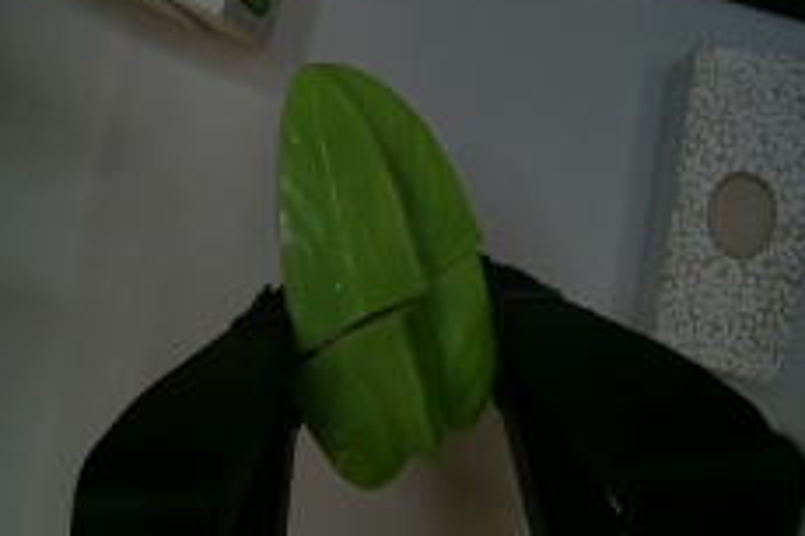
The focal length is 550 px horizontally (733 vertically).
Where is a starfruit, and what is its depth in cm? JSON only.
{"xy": [372, 253], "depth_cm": 10.5}
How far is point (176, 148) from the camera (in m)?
0.221
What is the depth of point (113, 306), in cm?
22.8
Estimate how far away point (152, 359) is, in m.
0.224
